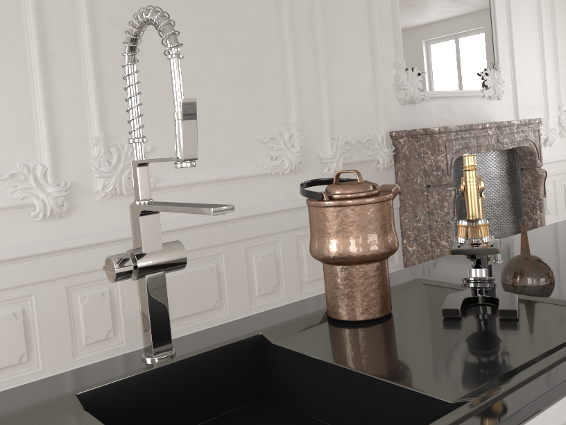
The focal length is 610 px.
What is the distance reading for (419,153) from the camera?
472cm

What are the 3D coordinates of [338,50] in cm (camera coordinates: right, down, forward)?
(42, -122, 452)

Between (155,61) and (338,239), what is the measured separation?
110 inches

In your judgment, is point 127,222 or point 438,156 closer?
point 127,222

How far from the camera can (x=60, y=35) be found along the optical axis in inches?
129

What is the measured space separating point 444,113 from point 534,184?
105 centimetres

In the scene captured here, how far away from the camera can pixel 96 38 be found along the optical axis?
133 inches

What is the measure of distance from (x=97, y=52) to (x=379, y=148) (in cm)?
230

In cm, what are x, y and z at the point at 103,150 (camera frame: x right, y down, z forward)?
(-100, -35, 340)

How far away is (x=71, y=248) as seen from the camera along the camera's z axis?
10.9 feet

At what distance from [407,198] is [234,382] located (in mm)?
3943

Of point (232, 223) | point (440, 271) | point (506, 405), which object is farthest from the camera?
point (232, 223)

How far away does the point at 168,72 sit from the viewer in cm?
367

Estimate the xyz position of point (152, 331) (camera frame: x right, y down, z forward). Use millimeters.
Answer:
(-220, 199, 1053)

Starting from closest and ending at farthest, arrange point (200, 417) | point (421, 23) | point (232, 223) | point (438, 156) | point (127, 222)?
point (200, 417) → point (127, 222) → point (232, 223) → point (438, 156) → point (421, 23)

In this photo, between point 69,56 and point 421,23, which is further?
point 421,23

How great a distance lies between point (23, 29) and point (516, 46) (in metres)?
4.73

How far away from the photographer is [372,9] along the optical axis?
185 inches

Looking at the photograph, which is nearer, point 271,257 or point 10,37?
point 10,37

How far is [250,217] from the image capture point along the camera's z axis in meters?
4.05

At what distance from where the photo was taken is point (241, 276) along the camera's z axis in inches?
159

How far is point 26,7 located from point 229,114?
134 cm

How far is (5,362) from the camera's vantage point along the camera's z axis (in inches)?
125
